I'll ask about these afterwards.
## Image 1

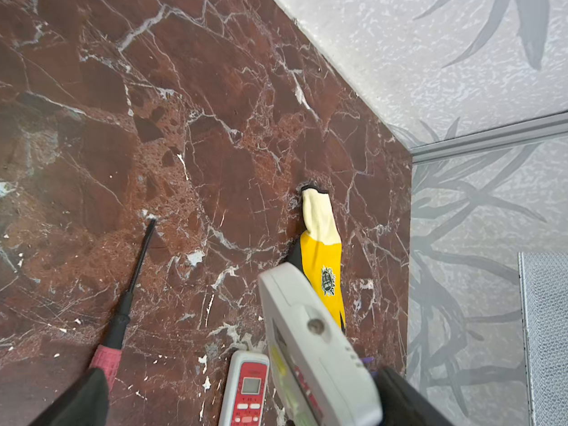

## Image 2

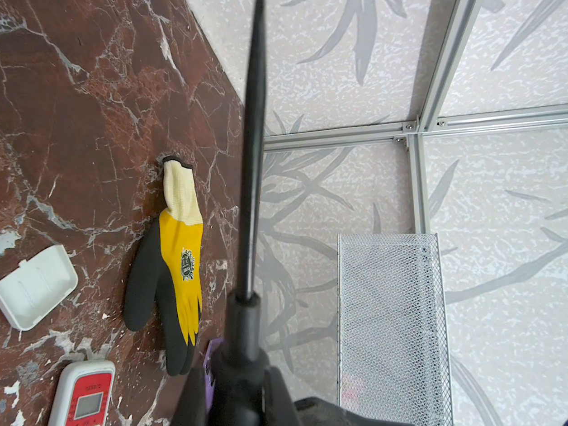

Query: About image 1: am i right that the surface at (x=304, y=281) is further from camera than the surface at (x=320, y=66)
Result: No
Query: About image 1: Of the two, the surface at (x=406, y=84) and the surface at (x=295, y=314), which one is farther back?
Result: The surface at (x=406, y=84).
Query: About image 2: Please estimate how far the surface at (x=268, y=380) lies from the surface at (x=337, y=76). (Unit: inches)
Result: I'd say 25.7 inches.
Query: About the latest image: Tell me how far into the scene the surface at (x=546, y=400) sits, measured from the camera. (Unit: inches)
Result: I'd say 24.0 inches.
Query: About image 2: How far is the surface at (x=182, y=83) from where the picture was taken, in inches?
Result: Somewhere near 16.6 inches.
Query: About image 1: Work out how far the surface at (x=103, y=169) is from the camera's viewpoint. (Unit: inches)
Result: Looks like 9.8 inches.
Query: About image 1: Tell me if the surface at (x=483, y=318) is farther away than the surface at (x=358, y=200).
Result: Yes
